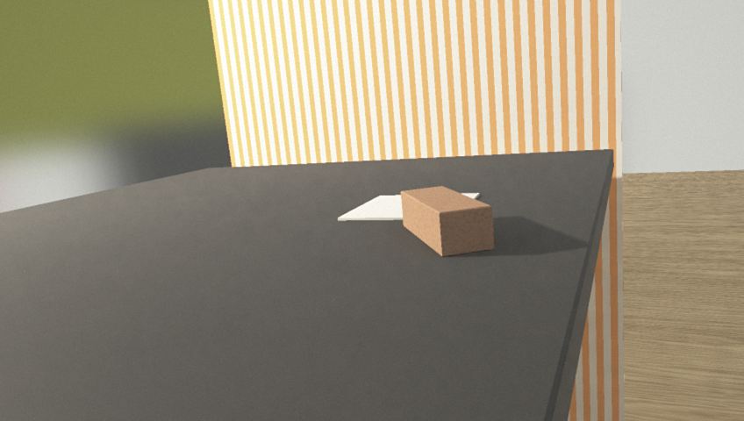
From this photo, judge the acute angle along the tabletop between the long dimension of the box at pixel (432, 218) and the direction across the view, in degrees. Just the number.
79
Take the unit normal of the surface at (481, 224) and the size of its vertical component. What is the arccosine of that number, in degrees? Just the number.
90
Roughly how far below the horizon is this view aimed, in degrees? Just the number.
11
